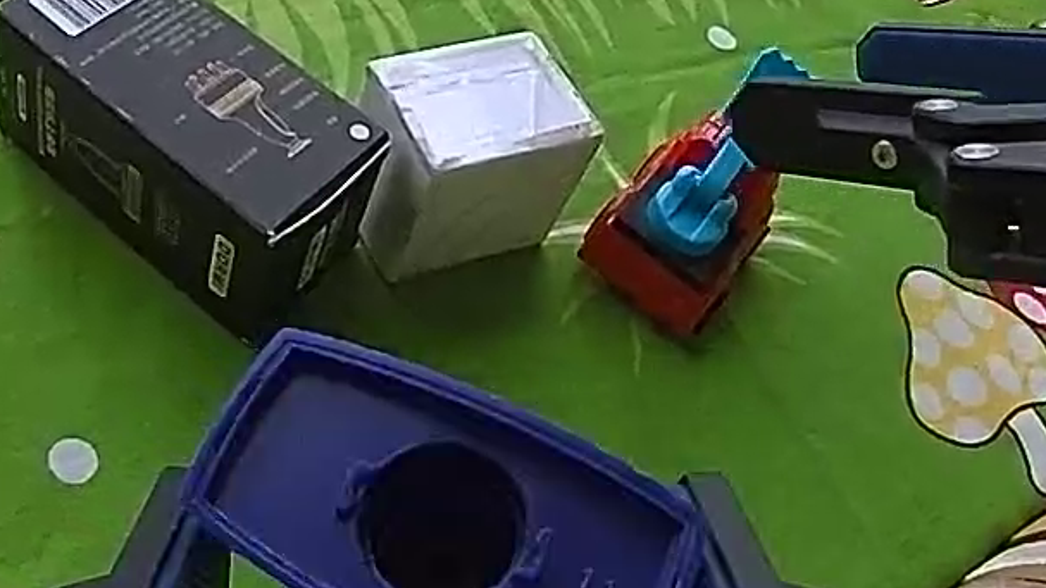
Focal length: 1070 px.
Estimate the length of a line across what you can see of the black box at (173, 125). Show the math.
True size ≈ 5.2 cm
Opposite edges: (101, 219), (248, 29)
Apparent size = √((248 - 101)² + (219 - 29)²) = 240 px
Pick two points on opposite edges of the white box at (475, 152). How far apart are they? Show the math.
True size ≈ 4.9 cm
Opposite edges: (457, 44), (494, 256)
Apparent size = √((494 - 457)² + (256 - 44)²) = 215 px
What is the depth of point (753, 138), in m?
0.204
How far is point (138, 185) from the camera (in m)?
0.210
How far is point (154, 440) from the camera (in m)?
0.204
